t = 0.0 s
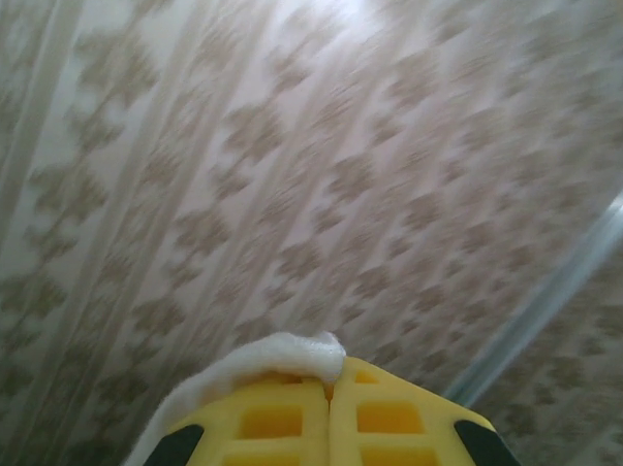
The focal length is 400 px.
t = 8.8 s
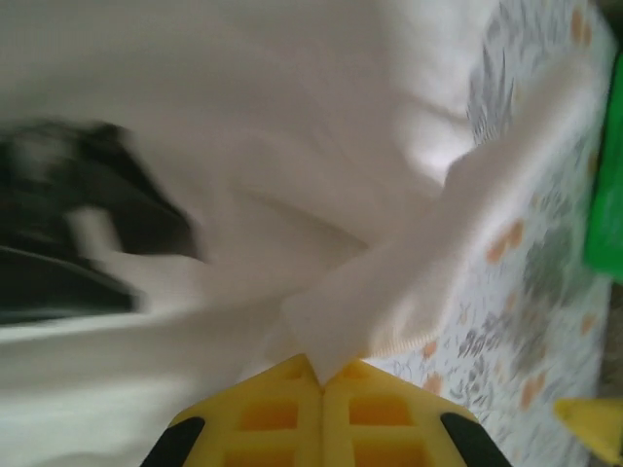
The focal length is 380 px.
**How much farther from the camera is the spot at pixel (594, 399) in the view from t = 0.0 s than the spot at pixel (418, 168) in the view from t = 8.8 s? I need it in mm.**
474mm.

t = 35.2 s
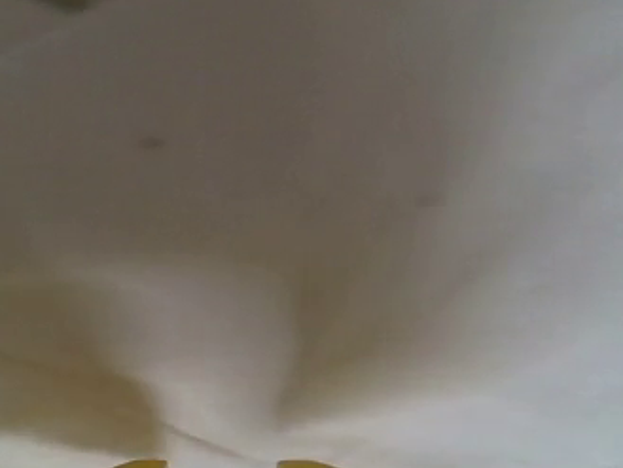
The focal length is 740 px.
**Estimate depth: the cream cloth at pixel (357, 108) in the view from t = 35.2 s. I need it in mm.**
~84mm.

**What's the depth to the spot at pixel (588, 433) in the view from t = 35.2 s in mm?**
~133mm.

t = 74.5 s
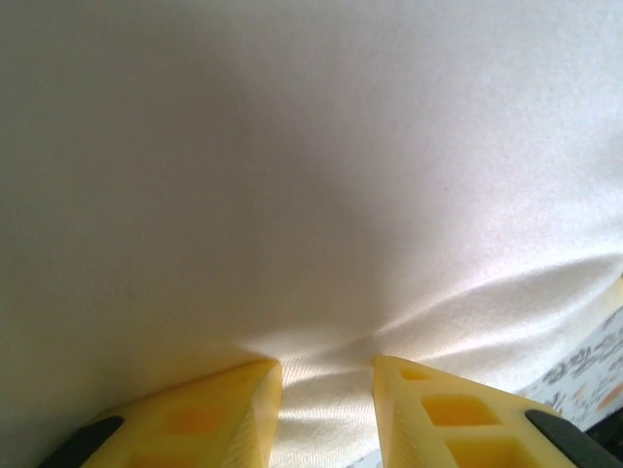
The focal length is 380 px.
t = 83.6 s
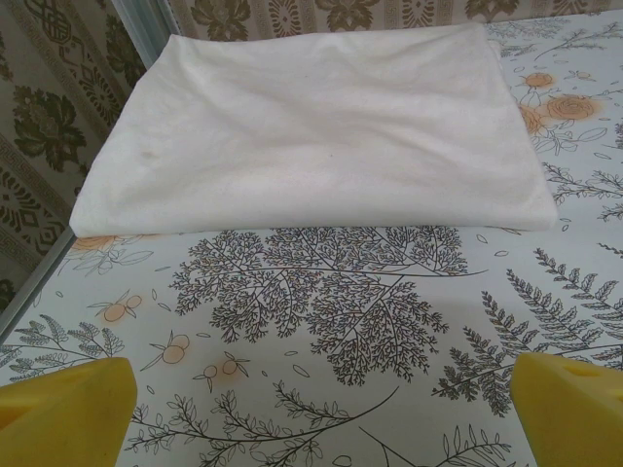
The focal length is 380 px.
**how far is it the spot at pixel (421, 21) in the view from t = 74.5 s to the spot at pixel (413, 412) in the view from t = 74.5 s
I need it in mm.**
~70mm.

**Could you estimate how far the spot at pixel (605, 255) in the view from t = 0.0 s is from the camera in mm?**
~766mm.

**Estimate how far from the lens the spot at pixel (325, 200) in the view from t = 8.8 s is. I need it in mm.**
~189mm.

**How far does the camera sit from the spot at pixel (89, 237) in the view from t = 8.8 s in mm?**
~120mm.

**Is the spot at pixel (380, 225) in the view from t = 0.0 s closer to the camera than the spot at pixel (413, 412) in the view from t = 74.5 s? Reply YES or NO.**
NO.

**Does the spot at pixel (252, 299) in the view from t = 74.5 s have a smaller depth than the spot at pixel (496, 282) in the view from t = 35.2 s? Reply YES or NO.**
YES.

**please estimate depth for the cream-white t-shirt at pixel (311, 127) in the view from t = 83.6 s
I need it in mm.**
~239mm.

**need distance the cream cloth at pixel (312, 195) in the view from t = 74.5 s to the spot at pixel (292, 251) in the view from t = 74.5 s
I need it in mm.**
~13mm.

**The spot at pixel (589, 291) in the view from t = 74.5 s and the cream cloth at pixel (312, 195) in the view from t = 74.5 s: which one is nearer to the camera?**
The cream cloth at pixel (312, 195) in the view from t = 74.5 s.

